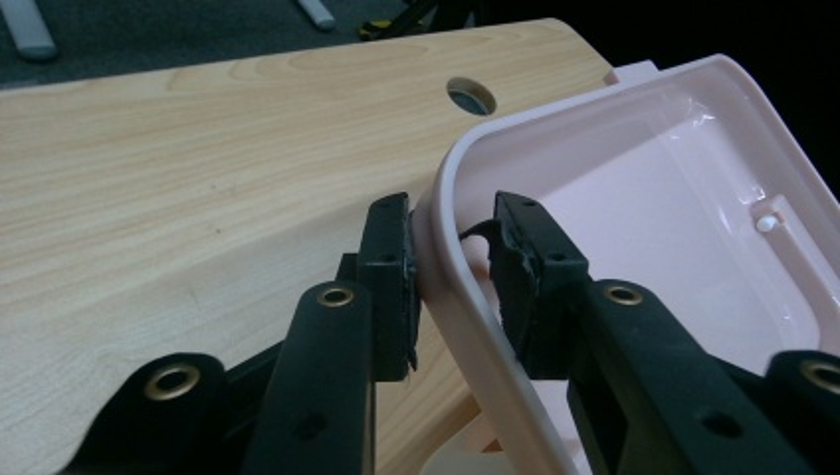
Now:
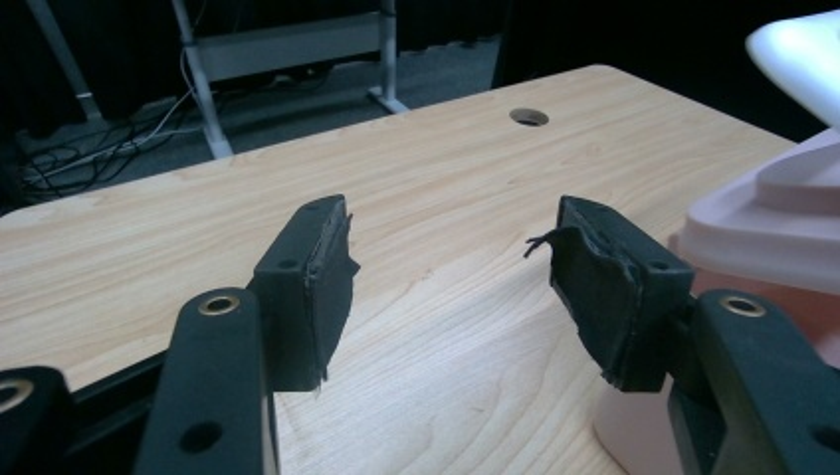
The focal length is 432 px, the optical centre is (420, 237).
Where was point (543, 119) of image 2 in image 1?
[489, 101]
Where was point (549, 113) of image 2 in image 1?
[497, 95]
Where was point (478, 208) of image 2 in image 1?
hidden
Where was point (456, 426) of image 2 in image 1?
out of view
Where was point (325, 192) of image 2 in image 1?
[128, 226]
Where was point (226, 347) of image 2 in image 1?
on the gripper
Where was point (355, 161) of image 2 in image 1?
[195, 152]
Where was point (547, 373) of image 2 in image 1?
out of view
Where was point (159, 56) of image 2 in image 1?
out of view
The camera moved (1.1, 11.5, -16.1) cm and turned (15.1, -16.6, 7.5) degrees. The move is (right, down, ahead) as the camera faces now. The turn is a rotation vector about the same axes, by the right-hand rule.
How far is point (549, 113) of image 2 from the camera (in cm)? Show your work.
Same point in image 1: (497, 95)
Lens distortion: small
Corrected for the turn = (497, 95) rotated by (-15.1, 16.6, -7.5) degrees = (616, 189)
Shift in y = 189 - 113 = 76 px
Pixels from centre = 189 - 237 = -48 px
Depth = (focal length * move down - pixels from centre * move ahead) / shift = (432 * 11.5 - (-48) * (-16.1)) / 76 = (4968 - 772.8) / 76 = 4195.2 / 76 = 55.2 cm
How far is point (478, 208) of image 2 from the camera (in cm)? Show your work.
Same point in image 1: hidden, so can't triangulate
Estimated depth: about 40.1 cm
